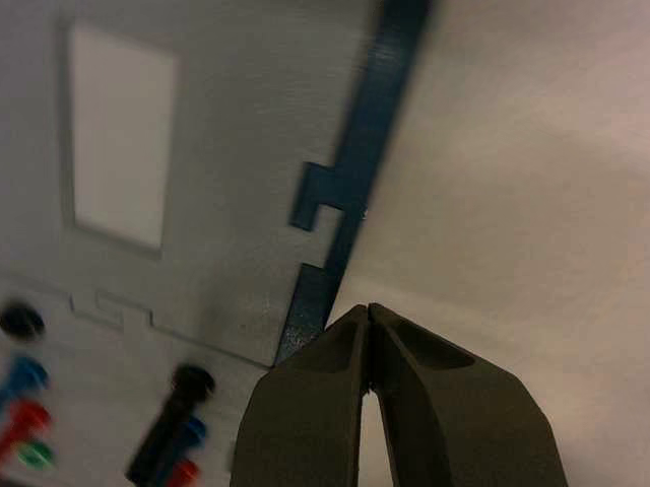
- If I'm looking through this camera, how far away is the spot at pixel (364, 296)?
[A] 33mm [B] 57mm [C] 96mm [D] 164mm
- [D]
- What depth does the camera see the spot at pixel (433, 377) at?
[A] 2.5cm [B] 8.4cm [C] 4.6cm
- [B]
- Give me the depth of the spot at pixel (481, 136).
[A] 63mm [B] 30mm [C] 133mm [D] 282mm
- [C]
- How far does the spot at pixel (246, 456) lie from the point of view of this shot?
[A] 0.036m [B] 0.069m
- [B]
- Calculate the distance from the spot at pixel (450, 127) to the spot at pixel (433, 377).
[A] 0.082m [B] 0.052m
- [A]
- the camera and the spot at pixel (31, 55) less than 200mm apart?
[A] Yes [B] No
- [A]
